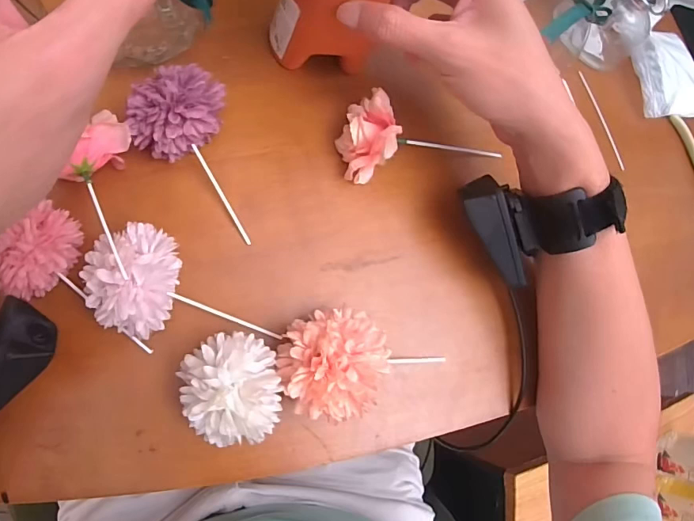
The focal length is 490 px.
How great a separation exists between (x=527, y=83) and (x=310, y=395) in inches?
8.08

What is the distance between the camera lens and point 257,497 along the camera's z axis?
457mm

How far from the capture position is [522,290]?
32.2 centimetres

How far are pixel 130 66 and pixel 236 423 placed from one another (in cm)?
24.6

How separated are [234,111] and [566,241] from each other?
0.229 m

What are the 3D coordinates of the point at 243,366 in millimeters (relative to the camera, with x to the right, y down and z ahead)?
(-55, 57, 252)

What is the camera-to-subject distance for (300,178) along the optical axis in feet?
1.052

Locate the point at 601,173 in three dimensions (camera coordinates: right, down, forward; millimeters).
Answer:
(147, -51, 247)

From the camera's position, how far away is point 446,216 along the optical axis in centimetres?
34.5

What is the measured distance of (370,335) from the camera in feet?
0.887

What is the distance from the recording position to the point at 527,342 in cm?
32.8

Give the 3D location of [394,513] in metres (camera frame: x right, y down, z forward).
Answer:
(0.063, 0.274, 0.484)

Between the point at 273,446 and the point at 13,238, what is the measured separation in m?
0.205

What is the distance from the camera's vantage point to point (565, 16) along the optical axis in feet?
0.844

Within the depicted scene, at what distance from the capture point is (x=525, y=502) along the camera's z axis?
0.516 m

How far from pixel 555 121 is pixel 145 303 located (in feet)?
0.792

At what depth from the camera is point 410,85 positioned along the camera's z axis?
13.21 inches
